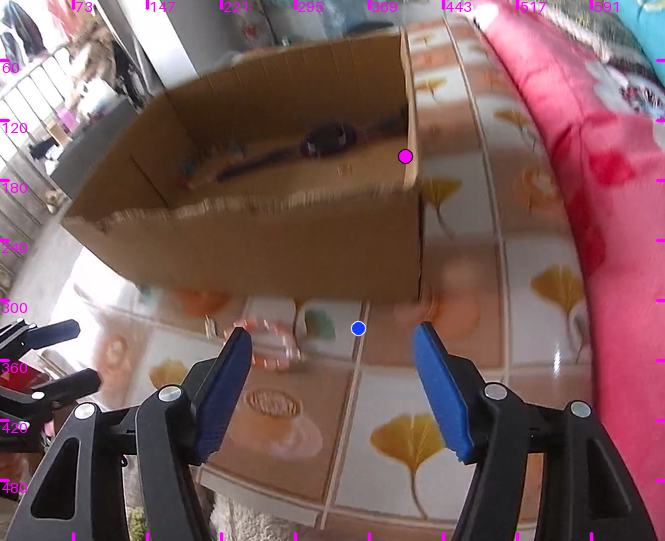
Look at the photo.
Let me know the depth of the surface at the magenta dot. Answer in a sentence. The camera's distance to the surface at the magenta dot comes out to 295 mm.
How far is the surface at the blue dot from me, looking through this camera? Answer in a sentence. Looking through the camera, the surface at the blue dot is about 220 mm away.
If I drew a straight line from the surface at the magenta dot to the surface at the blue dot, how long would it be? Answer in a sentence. Between the surface at the magenta dot and the surface at the blue dot, the distance is 181 mm.
